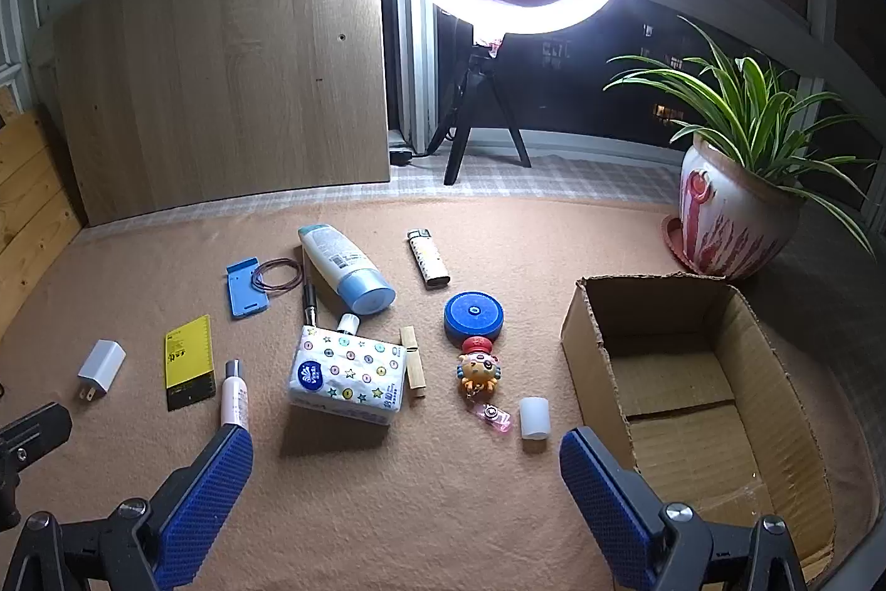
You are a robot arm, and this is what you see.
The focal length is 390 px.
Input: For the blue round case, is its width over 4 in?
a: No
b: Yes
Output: a
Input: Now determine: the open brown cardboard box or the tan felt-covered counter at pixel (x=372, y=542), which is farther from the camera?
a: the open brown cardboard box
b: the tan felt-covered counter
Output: a
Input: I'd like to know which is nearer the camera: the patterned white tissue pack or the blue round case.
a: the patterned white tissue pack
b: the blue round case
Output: a
